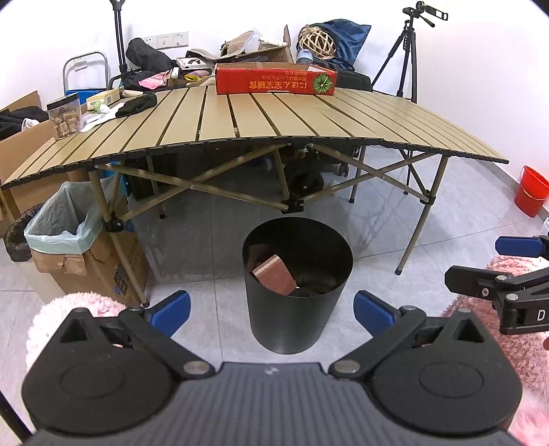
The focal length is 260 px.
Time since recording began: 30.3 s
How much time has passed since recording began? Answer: 30.3 seconds
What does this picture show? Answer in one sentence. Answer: A black gripper is pointed towards a black bin with a brownish object inside, in front of a slatted folding table with assorted items on it in a white-walled room.
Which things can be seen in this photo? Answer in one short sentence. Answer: A slatted table, a black bin, a red box, cardboard boxes, a red bucket, a tripod, bags and a black gripper are in view.
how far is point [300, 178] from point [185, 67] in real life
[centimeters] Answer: 68.2 cm
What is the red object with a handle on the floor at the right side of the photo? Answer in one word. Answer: Bucket
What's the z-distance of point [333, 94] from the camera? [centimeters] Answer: 66.5 cm
